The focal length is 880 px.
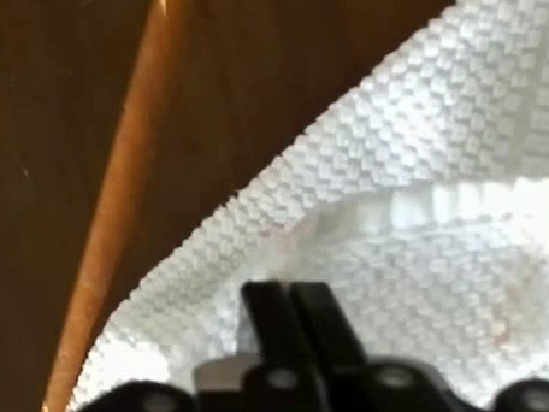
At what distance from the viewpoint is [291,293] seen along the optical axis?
17.3cm

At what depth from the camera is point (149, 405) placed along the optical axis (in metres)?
0.12

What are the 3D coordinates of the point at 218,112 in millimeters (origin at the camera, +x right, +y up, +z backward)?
(-17, 28, -264)

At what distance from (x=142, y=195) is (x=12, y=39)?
0.214 ft

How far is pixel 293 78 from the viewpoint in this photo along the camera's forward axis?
259 millimetres

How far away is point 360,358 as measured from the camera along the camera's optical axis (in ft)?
0.46

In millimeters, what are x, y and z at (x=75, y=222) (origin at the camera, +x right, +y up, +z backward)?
(-64, -5, -277)

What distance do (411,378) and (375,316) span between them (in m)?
0.09

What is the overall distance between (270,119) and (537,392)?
14.6 centimetres

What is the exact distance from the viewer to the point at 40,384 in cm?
28.6

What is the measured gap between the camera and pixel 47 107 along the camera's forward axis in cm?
27.4

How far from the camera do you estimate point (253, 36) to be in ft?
0.85

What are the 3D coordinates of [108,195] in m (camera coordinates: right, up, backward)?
(-0.052, 0.003, -0.274)

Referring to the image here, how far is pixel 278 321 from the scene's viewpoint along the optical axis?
152 mm

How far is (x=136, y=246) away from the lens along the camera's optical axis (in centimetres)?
27.4
